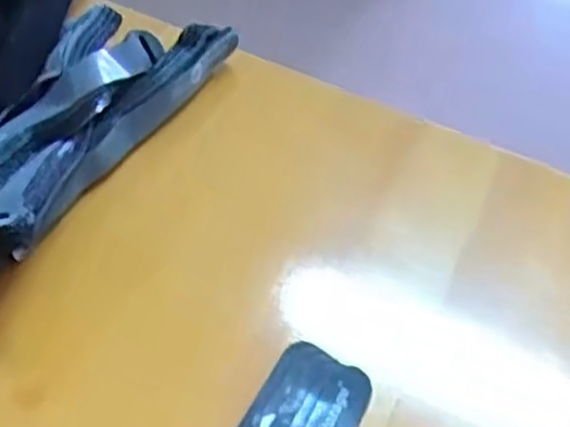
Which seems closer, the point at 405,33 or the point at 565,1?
the point at 565,1

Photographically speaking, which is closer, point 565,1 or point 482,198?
point 482,198

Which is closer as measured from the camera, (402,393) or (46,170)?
(46,170)

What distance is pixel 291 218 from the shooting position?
0.49m

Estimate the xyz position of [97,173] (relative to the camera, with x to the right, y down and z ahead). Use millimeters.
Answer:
(-96, -20, 403)

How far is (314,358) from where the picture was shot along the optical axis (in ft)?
1.21

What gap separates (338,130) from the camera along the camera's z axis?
46.9cm

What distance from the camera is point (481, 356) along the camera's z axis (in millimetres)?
490

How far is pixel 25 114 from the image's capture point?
1.250 ft

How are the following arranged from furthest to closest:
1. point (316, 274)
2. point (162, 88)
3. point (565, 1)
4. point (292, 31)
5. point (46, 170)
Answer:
1. point (292, 31)
2. point (565, 1)
3. point (316, 274)
4. point (162, 88)
5. point (46, 170)

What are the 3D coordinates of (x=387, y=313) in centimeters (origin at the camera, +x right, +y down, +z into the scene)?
(6.0, 5.9, 49.4)

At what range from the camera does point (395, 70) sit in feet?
6.21

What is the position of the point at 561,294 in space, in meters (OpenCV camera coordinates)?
(0.156, 0.045, 0.475)

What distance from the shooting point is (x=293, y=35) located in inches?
67.44

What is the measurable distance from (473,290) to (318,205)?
0.10m

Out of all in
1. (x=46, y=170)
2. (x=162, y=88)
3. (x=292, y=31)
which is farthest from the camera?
(x=292, y=31)

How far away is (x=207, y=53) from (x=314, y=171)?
95mm

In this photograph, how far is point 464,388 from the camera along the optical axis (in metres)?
0.49

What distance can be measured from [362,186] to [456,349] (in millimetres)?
111

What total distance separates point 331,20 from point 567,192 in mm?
1343

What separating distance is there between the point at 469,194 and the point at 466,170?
14 millimetres

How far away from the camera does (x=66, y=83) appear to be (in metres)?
0.41

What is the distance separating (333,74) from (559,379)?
154.5 centimetres
